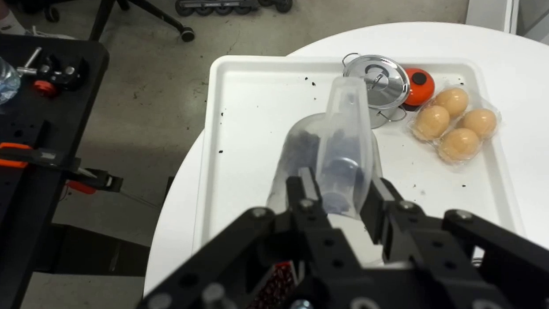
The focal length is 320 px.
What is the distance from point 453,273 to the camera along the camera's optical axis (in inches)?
3.39

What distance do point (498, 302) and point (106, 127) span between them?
4.790 feet

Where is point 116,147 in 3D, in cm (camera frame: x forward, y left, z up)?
(129.4, 62.9, 2.7)

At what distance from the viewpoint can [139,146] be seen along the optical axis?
1.294 metres

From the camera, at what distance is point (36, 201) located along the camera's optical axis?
38.9cm

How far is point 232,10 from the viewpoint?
4.948 feet

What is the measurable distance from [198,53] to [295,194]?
1436mm

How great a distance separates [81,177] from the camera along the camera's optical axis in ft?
1.408

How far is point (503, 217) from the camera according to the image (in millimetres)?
467

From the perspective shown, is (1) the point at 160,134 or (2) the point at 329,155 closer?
(2) the point at 329,155

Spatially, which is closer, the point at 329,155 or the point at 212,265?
the point at 212,265

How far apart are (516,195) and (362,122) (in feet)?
1.478

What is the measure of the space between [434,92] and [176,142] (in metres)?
1.004

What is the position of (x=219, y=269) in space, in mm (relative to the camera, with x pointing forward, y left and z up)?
(92, 15, -33)

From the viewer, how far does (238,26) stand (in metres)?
1.511

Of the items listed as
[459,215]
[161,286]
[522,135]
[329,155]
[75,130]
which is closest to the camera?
[161,286]

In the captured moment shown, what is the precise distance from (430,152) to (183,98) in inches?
42.99

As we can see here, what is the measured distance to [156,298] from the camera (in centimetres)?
8.1

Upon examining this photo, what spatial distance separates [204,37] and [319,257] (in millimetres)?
1541

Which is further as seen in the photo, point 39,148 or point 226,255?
point 39,148

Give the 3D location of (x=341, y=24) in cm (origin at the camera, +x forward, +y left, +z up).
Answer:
(151.9, -31.3, 60.7)

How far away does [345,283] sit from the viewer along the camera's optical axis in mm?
80

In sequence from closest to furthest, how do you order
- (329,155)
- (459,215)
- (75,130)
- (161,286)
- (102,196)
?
(161,286), (459,215), (329,155), (75,130), (102,196)
